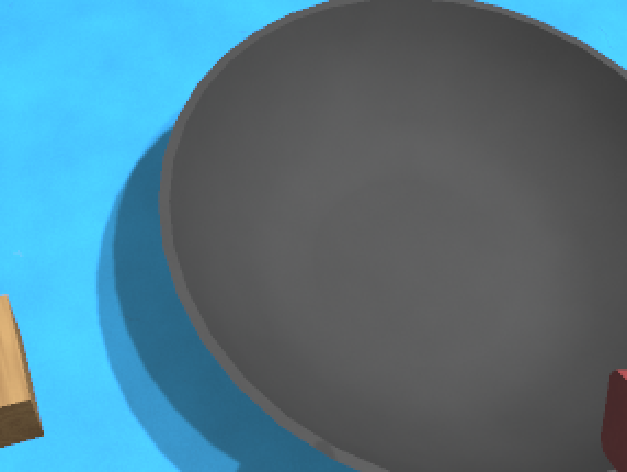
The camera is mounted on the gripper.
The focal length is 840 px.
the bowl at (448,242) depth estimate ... 283 millimetres.
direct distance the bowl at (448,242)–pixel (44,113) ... 146 millimetres.
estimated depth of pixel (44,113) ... 289 millimetres.
